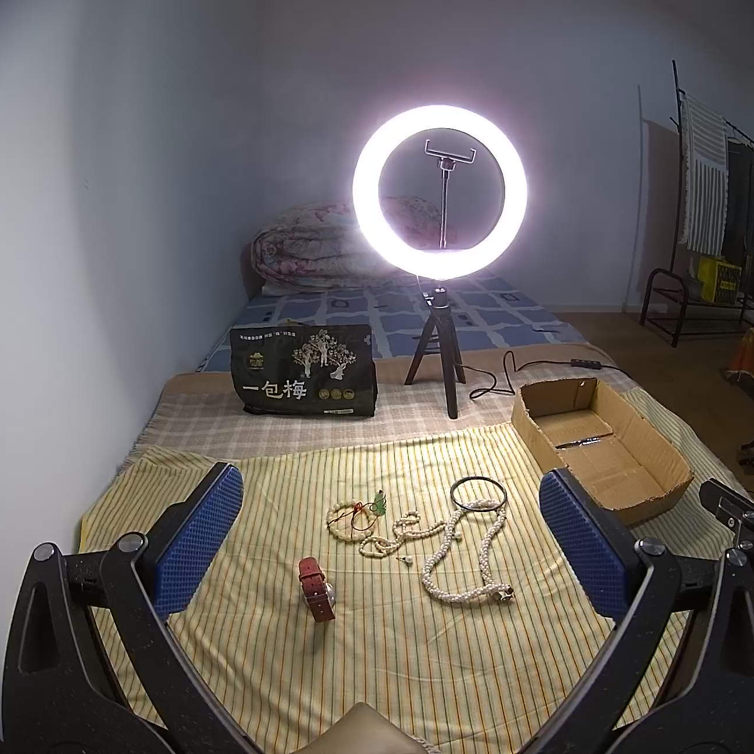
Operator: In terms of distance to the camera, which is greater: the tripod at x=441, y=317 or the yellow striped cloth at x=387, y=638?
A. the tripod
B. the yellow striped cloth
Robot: A
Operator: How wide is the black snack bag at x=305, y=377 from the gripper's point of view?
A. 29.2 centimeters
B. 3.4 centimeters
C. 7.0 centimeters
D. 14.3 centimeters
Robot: D
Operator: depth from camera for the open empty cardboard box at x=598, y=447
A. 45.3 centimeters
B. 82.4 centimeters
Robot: A
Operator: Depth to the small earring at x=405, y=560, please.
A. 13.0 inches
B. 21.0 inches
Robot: A
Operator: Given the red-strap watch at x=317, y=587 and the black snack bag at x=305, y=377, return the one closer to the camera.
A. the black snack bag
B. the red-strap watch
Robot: B
